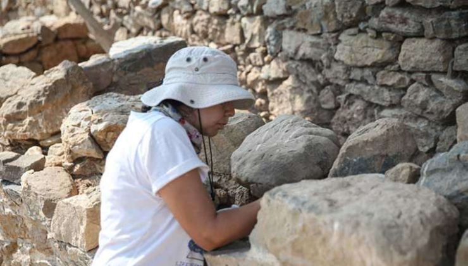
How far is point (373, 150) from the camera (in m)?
2.111
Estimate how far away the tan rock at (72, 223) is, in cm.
289.8
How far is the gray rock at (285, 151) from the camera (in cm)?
229.3
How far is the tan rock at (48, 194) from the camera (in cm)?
327.7
